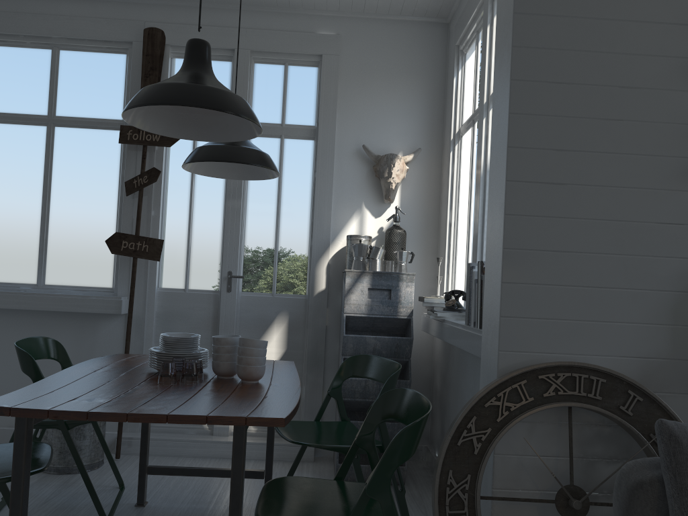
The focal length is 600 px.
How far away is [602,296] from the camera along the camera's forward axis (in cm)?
260

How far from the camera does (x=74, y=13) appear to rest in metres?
4.88

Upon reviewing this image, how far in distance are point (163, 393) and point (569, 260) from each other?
1.83 m

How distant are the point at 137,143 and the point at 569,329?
11.9 ft

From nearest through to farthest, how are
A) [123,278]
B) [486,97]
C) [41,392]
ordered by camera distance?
[41,392] → [486,97] → [123,278]

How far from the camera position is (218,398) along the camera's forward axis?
8.04 feet

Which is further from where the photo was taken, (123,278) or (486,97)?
(123,278)

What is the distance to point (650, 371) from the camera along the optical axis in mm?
2598

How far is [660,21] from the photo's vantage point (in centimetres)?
264

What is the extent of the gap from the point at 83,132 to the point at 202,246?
1356 millimetres

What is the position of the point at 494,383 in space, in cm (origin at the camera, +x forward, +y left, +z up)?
(250, -63, -48)

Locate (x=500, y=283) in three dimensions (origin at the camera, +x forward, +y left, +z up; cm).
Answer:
(259, -68, -7)

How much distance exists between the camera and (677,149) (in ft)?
8.62

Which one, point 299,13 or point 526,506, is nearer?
point 526,506

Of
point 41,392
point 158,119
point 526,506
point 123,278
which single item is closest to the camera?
point 41,392

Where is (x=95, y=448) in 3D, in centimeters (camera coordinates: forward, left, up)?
(425, 177, -128)

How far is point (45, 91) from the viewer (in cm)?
492

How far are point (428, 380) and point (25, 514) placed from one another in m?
3.34

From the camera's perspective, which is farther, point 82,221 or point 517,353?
point 82,221

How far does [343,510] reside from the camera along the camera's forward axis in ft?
7.36

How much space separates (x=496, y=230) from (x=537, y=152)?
1.24 feet

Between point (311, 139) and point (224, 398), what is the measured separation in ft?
9.90

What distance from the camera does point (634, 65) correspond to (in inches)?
104
